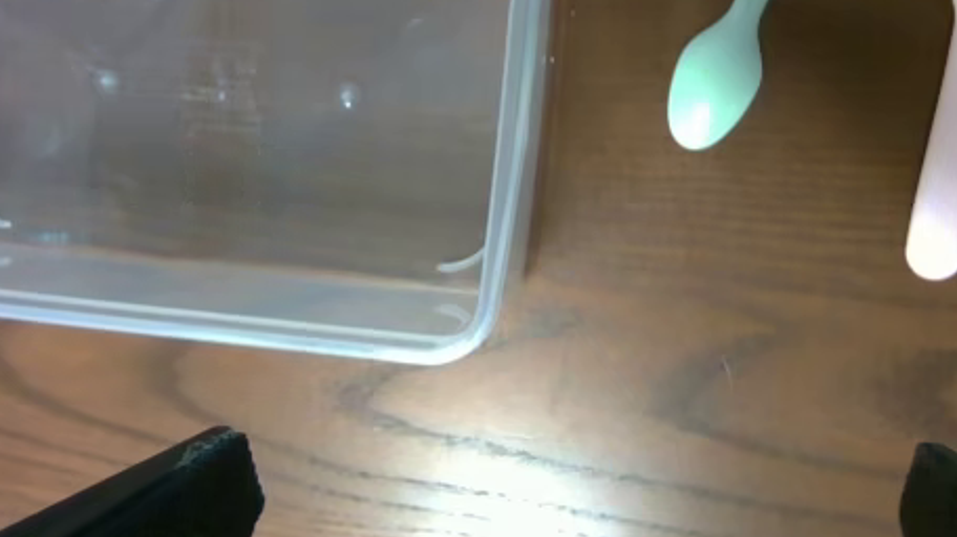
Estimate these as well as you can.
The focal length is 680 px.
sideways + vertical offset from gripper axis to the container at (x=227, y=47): Go 15.6 centimetres to the left and 2.4 centimetres up.
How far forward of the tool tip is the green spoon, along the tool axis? About 19.9 centimetres, forward only.
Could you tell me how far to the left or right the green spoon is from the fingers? Should be 5.7 centimetres to the right.
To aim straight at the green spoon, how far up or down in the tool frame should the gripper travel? Move 1.9 centimetres up.
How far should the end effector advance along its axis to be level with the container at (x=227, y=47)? 24.3 centimetres from the fingertips.
